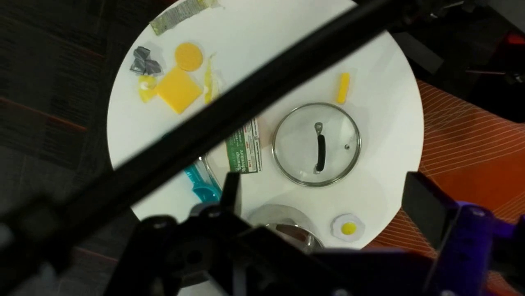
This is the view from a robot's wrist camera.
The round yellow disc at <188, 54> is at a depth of 527 mm.
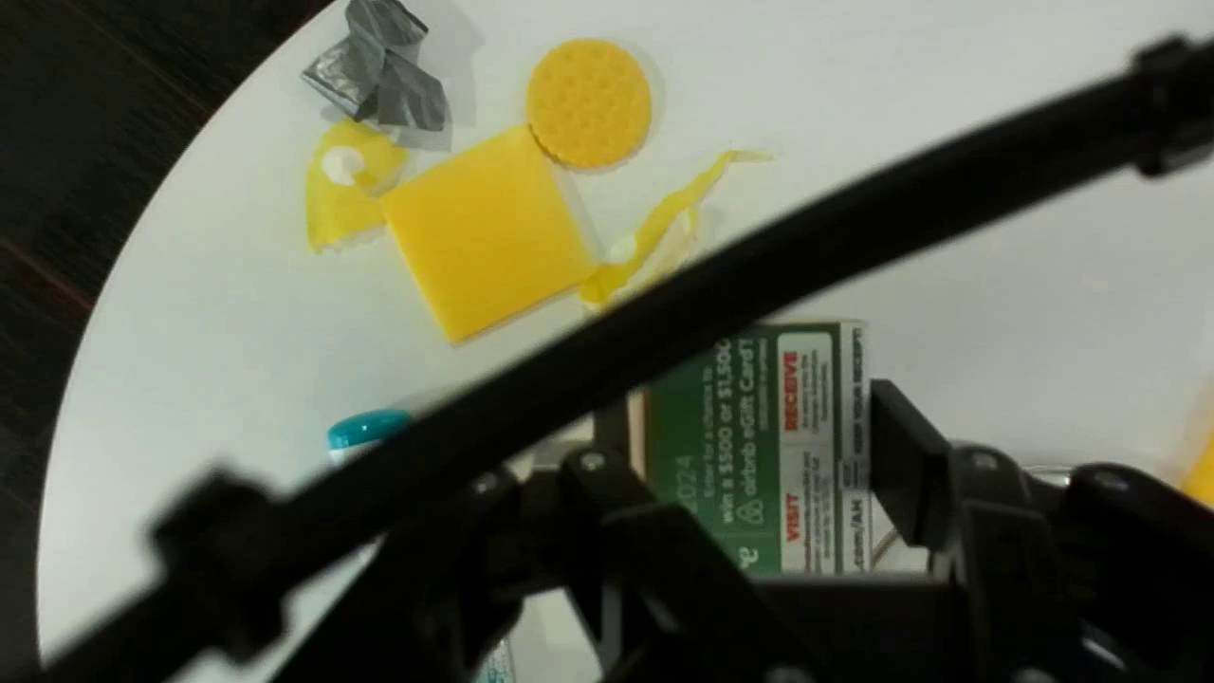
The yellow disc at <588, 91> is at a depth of 264 mm.
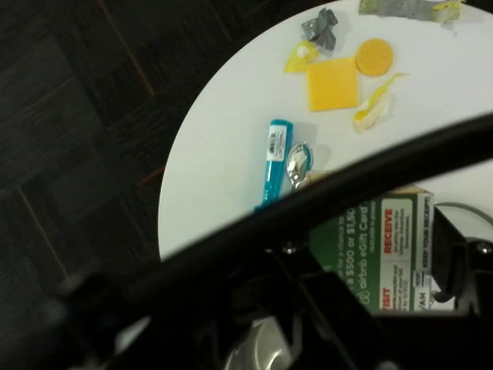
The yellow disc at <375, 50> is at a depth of 485 mm.
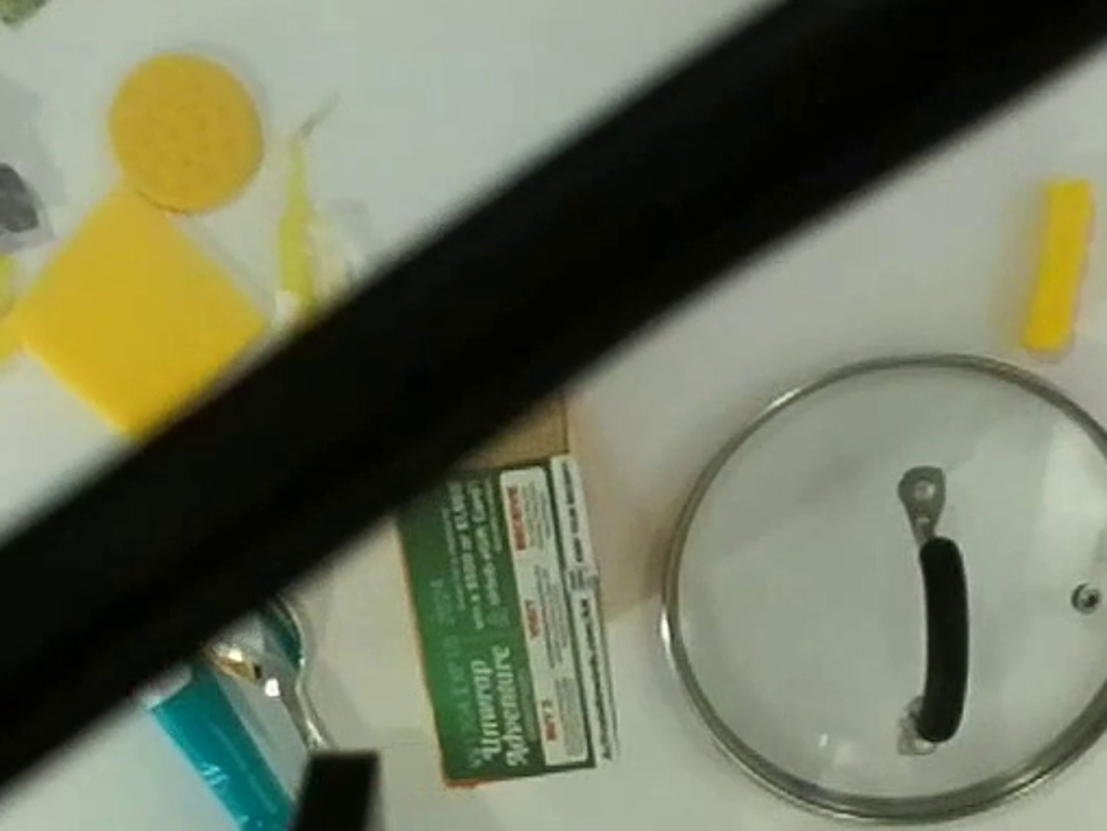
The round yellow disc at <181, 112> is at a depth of 503 mm.
